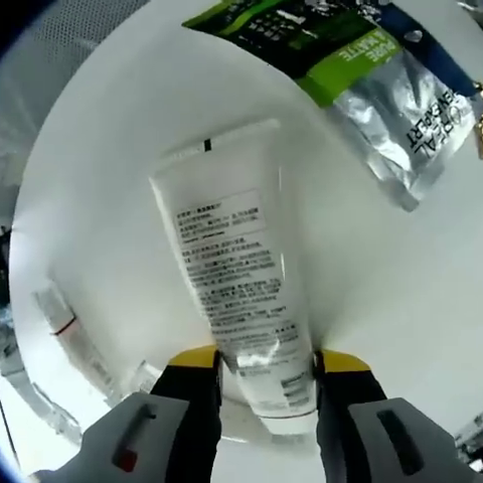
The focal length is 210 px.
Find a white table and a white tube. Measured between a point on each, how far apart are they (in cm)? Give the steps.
White table: pixel (434, 252), depth ≈ 9.6 cm
White tube: pixel (237, 268), depth ≈ 7.9 cm
Difference across the image ≈ 10.9 cm
Depth difference = 9.6 - 7.9 = 1.7 cm
Straight-line distance = sqrt(difference across the image^2 + depth difference^2) = sqrt(10.9^2 + 1.7^2) = 11.0 cm
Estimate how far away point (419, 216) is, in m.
0.09
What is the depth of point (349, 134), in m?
0.08
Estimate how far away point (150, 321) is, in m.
0.12
